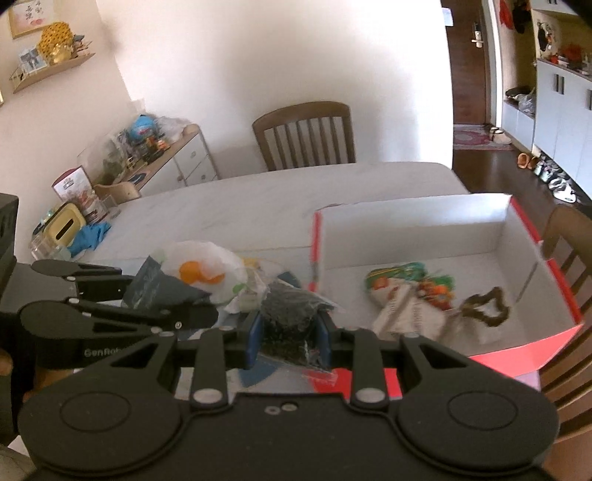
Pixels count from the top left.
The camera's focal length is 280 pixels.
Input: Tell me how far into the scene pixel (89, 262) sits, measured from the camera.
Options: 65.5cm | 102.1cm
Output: 65.5cm
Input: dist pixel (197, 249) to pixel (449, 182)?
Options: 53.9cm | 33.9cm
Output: 53.9cm
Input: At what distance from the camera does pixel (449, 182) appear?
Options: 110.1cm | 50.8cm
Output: 50.8cm
